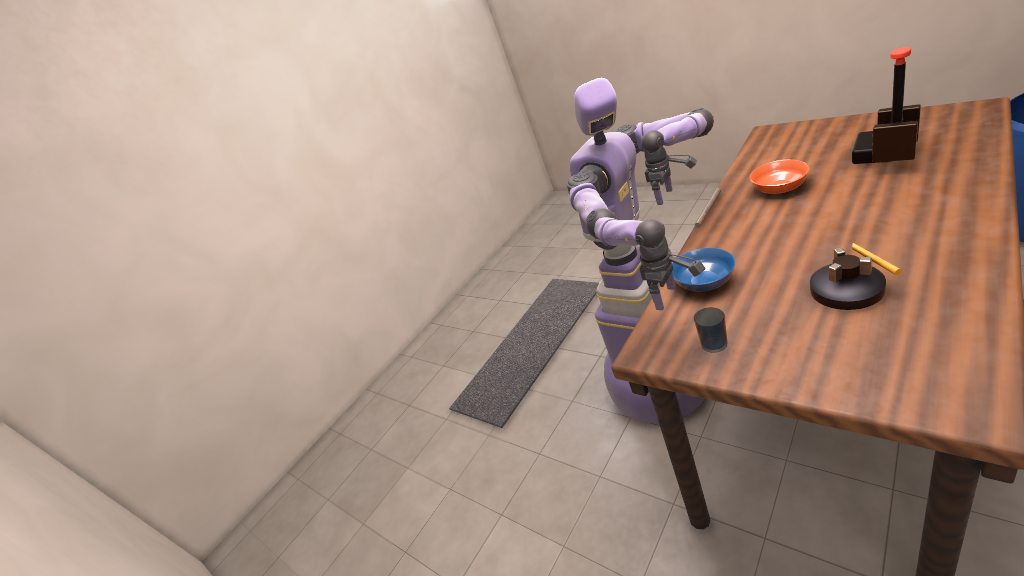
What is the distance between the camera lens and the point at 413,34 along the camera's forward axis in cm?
304.5

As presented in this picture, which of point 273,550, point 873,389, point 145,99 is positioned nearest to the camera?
point 873,389

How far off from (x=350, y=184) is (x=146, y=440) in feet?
5.141

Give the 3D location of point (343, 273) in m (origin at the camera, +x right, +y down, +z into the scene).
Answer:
(-0.962, -0.083, 2.816)

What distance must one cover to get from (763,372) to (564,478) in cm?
114.7

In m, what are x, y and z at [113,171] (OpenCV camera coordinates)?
(-1.610, -0.471, 1.993)

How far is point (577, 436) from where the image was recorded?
2151 mm

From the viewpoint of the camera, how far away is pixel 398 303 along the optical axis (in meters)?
3.129

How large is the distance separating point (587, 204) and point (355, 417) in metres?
2.071

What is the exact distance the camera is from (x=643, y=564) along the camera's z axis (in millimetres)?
1644

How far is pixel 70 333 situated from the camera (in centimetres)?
193.4

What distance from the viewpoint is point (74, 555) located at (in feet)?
3.846

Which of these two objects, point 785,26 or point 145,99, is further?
point 785,26

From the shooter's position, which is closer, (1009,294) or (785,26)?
(1009,294)

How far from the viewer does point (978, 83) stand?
235.6 centimetres

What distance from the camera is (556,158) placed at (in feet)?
13.291

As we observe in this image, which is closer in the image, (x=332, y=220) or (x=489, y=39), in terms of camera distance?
(x=332, y=220)

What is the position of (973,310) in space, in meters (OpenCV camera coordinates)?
(0.955, 0.047, 1.021)

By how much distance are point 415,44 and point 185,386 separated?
230.2 cm

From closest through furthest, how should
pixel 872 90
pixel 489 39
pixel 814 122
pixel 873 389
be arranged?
pixel 873 389, pixel 814 122, pixel 872 90, pixel 489 39

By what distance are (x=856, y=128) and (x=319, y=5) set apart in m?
2.547

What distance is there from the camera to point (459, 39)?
333.2 cm

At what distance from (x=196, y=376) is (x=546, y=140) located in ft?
9.567
